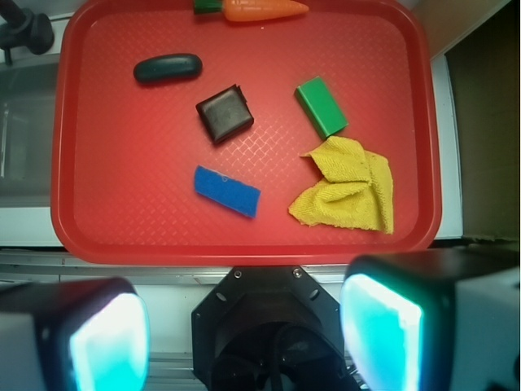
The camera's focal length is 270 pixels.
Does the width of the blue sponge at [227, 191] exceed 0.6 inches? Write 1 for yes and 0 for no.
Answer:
1
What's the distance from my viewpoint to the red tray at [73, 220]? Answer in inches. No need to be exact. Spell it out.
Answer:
Ten inches.
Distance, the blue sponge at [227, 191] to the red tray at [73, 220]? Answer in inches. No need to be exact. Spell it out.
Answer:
Six inches.
